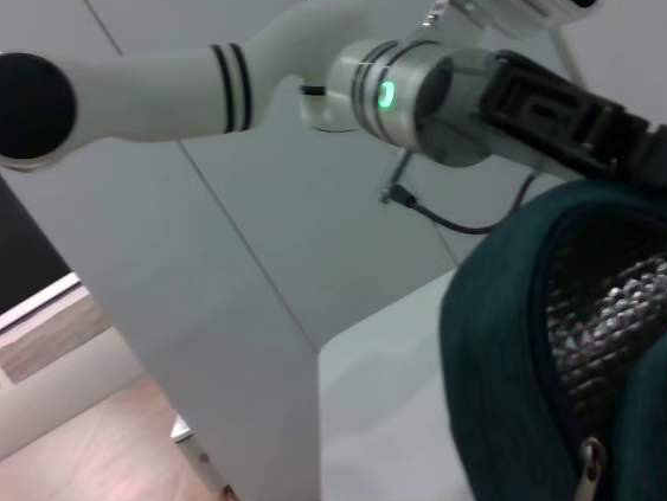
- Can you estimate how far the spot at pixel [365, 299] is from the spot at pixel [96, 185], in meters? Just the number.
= 0.61
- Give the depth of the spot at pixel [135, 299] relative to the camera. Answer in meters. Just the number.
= 1.54
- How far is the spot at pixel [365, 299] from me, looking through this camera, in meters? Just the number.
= 1.57
